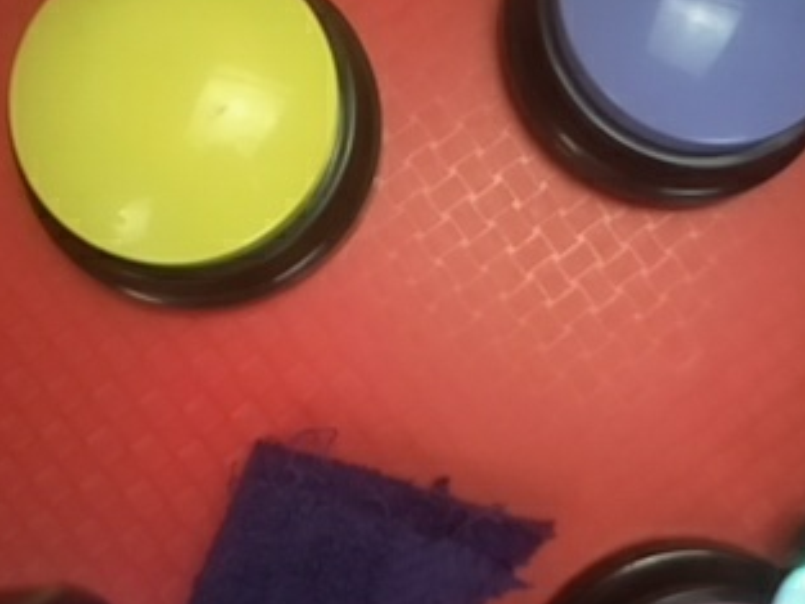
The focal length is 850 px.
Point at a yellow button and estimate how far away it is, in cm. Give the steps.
Location: (171, 88)
Opposite edges: (11, 102), (338, 102)
Span in the image = 338 - 11 = 327 px
Actual span ≈ 7.0 cm
Distance from the camera = focal length × actual span / span in the image = 850 × 7.0 / 327 = 18.2 cm
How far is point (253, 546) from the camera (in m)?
0.196
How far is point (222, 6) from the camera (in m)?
0.179
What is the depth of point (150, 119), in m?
0.177
